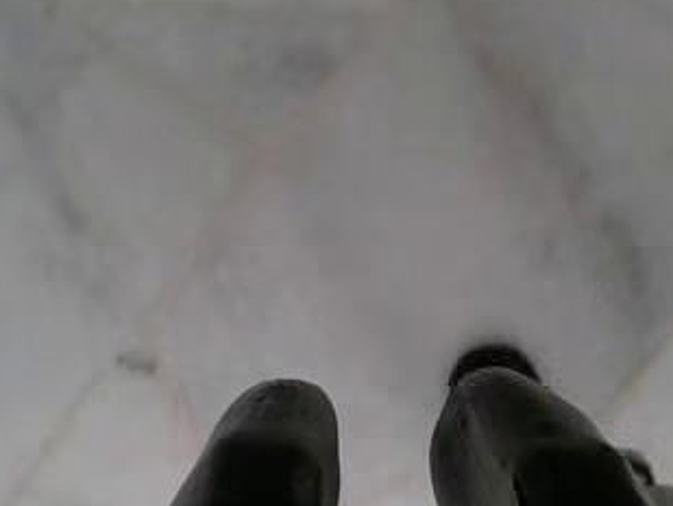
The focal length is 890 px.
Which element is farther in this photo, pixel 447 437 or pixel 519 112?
pixel 519 112

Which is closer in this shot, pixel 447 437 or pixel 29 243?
pixel 447 437

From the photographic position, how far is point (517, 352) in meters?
0.64

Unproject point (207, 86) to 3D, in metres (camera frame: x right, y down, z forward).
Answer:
(-0.095, -0.122, 0.675)

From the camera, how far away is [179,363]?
67.1cm

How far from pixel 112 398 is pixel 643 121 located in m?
0.44

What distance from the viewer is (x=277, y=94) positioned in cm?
66.8

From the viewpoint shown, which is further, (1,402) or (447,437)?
(1,402)

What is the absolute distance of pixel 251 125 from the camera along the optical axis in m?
0.67

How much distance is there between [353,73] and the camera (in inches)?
26.14

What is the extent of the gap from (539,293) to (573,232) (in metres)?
0.05

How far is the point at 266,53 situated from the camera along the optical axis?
670mm

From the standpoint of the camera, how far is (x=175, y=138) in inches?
26.64

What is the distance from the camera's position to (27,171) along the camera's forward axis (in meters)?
0.69

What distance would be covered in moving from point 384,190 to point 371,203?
13mm

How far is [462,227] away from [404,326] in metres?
0.08

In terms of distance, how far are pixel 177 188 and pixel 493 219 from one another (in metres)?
0.23

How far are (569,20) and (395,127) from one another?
0.14m

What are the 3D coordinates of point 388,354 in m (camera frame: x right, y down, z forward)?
(0.038, 0.075, 0.655)

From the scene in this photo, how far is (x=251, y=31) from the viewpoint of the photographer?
2.206ft

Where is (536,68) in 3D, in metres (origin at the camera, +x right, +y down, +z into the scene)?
(0.142, -0.130, 0.653)
